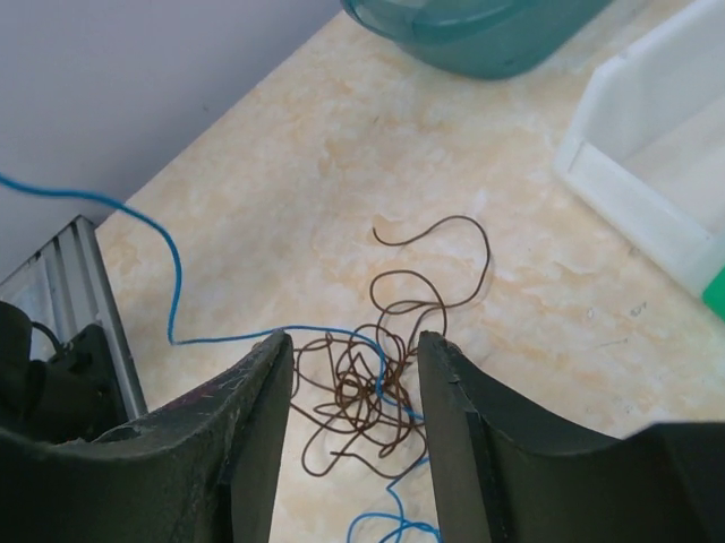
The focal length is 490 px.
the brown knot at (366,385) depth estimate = 326 millimetres
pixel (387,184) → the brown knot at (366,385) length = 174 millimetres
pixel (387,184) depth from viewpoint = 414 millimetres
